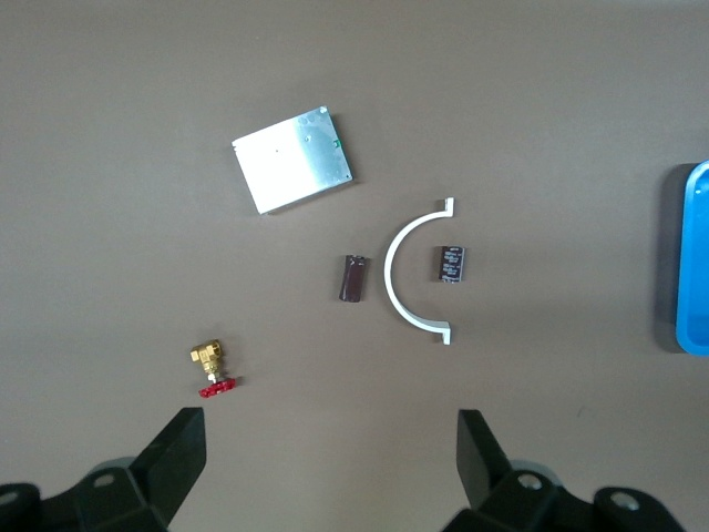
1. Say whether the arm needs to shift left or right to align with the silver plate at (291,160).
left
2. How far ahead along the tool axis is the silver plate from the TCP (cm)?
40.2
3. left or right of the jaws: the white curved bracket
right
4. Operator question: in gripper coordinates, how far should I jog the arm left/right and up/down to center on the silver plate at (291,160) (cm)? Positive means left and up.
[7.5, 16.9]
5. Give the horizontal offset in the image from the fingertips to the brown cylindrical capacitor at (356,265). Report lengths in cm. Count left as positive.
-0.7
